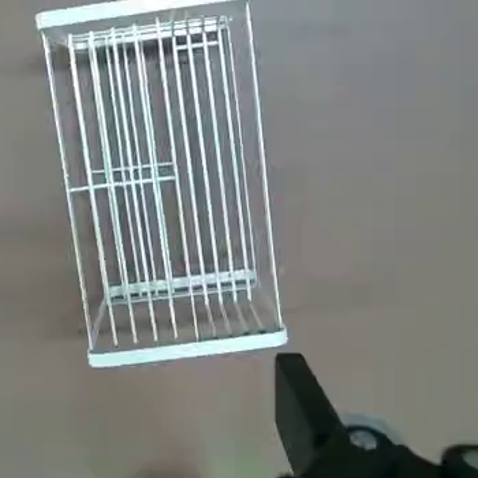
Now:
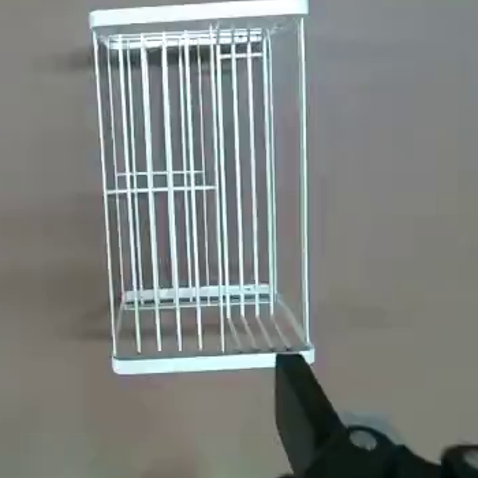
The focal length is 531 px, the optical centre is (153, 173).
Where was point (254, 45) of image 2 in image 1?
[209, 34]
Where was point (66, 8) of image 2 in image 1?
[23, 13]
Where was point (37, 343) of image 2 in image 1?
[21, 343]
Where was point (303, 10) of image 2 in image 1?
out of view
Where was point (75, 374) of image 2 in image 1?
[60, 372]
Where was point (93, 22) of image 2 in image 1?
[40, 24]
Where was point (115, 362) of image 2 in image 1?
[91, 356]
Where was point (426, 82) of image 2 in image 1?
[383, 60]
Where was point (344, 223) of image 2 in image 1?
[313, 204]
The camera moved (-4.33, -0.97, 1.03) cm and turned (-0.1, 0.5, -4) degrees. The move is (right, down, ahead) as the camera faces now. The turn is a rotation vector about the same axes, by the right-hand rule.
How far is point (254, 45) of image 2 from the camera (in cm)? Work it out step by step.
In image 1: (209, 34)
Lens distortion: small
Without the rotation = (209, 34) rotated by (0.1, -0.5, 4) degrees = (214, 37)
Disparity in x = 214 - 254 = -40 px
Pixels from centre = 214 - 153 = 61 px
Depth = (focal length * move right - pixels from centre * move ahead) / disparity = (531 * (-4.33) - 61 * 1.03) / (-40) = (-2299.23 - 62.83) / (-40) = -2362.06 / (-40) = 59.1 cm
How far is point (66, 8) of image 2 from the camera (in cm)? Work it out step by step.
In image 1: (23, 13)
Lens distortion: small
Without the rotation = (23, 13) rotated by (0.1, -0.5, 4) degrees = (30, 3)
Disparity in x = 30 - 66 = -36 px
Pixels from centre = 30 - 153 = -123 px
Depth = (focal length * move right - pixels from centre * move ahead) / disparity = (531 * (-4.33) - (-123) * 1.03) / (-36) = (-2299.23 - (-126.69)) / (-36) = -2172.54 / (-36) = 60.3 cm
